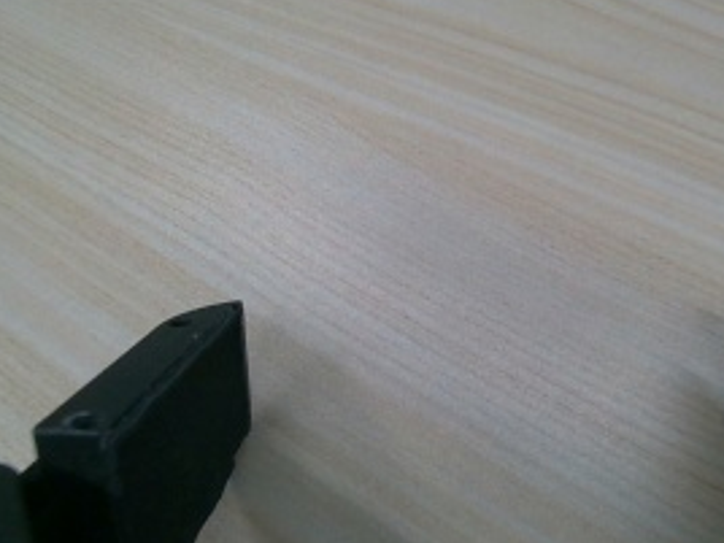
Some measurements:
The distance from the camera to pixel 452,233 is 12.0 cm.
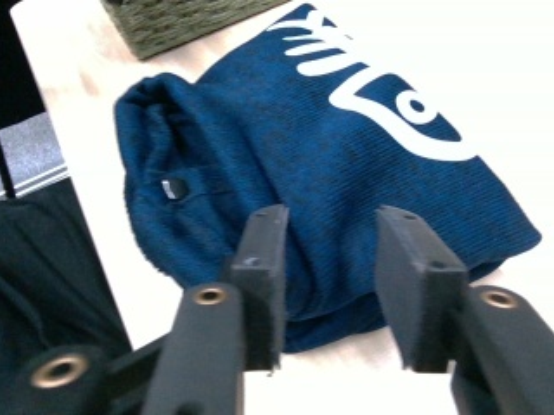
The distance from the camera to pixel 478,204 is 15.4 cm.
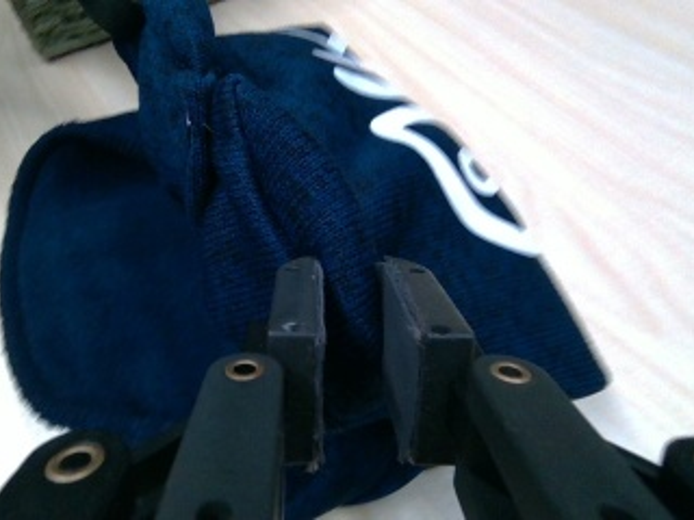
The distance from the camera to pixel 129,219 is 19.4 cm.
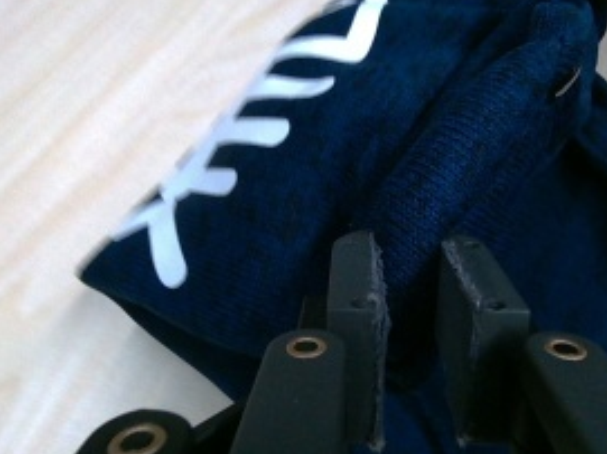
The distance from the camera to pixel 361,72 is 15.8 cm.
